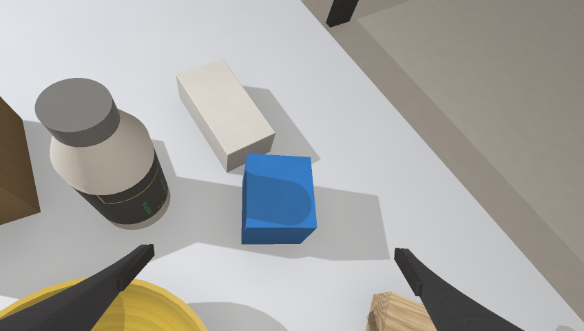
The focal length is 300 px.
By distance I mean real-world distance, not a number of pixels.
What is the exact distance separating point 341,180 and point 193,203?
13.5 centimetres

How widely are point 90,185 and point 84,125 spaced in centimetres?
3.9

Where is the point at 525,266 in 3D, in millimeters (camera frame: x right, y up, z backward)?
(222, -96, -291)

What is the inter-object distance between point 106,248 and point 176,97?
146 millimetres

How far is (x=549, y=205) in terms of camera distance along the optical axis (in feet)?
4.35

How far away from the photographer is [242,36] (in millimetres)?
348

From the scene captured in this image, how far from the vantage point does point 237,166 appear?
272 millimetres

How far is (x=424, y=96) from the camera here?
4.835 feet

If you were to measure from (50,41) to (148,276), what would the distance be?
0.25 meters

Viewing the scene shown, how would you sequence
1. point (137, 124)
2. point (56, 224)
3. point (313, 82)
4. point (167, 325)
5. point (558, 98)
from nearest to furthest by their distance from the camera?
point (137, 124) < point (167, 325) < point (56, 224) < point (313, 82) < point (558, 98)

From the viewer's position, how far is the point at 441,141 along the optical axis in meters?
1.36

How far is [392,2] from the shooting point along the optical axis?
1778mm

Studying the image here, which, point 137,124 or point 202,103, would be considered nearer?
point 137,124

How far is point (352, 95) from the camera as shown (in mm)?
343

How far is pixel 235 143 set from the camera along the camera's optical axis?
9.69 inches

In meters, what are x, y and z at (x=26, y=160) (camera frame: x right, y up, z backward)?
(-0.201, 0.004, -0.231)

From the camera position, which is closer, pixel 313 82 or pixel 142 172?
pixel 142 172
